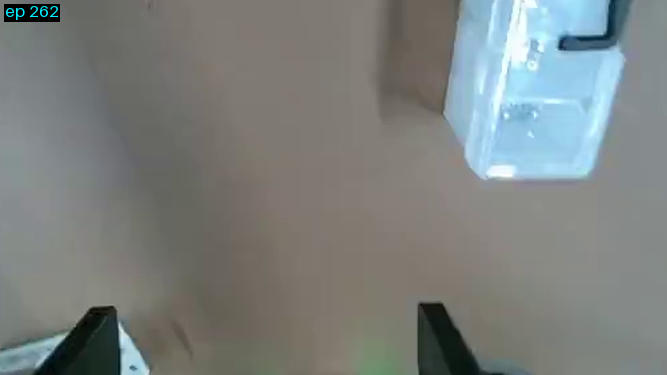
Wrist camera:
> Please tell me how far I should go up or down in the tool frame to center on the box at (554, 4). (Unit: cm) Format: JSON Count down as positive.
{"down_cm": -12.2}
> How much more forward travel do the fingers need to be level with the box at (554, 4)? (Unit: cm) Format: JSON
{"answer_cm": 27.1}
